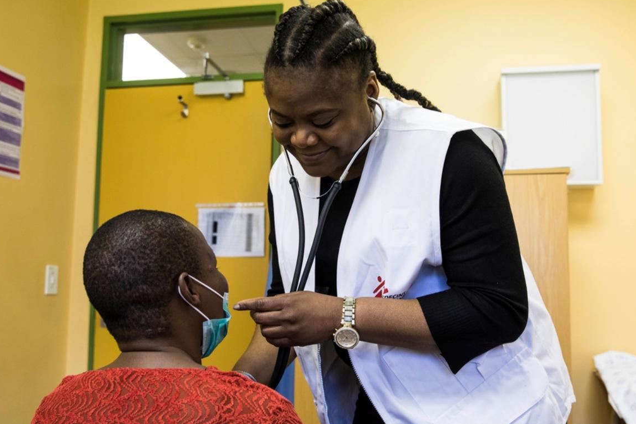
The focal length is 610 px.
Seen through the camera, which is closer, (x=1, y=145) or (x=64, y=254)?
(x=1, y=145)

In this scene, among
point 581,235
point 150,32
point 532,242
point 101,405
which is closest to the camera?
point 101,405

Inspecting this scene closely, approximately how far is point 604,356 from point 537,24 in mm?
1331

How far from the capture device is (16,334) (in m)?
2.23

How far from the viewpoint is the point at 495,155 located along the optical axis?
94cm

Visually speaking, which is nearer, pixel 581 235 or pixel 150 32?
pixel 581 235

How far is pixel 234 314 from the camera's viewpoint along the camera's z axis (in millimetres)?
2524

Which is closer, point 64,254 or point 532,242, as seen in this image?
point 532,242

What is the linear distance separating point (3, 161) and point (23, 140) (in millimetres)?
157

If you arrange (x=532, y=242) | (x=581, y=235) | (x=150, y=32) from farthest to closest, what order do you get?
(x=150, y=32), (x=581, y=235), (x=532, y=242)

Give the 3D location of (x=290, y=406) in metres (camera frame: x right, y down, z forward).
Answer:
(-0.04, 0.26, 0.82)

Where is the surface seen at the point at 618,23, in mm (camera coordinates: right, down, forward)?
(1205, -757, 2484)

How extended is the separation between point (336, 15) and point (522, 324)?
21.1 inches

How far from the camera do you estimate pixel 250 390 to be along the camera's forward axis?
2.61ft

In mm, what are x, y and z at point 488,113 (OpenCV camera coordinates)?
(696, -403, 2516)

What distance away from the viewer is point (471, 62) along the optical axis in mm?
2551

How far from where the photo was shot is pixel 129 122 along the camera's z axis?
270cm

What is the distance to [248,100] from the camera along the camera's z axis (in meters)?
2.62

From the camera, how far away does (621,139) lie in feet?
7.97

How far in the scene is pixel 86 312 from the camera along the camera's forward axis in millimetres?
2613

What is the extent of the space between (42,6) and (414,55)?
1.54 metres

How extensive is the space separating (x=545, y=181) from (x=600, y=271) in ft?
1.92

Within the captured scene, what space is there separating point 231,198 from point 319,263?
5.31ft
